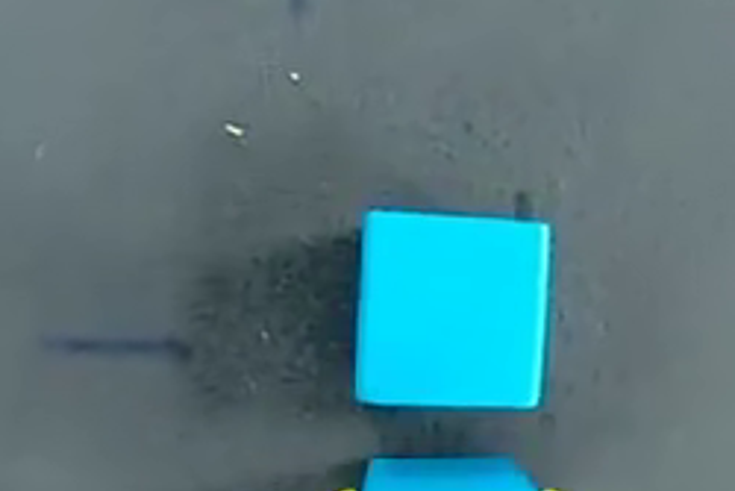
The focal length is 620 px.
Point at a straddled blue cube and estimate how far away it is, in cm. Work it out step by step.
Location: (457, 283)
Opposite edges: (448, 406), (459, 215)
Span in the image = sqrt((459 - 448)^2 + (406 - 215)^2) = 191 px
Physical span ≈ 3.0 cm
Distance = focal length * physical span / span in the image = 620 * 3.0 / 191 = 9.7 cm
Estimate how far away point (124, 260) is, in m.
0.116
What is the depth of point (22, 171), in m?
0.112
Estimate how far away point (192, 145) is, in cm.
11.9
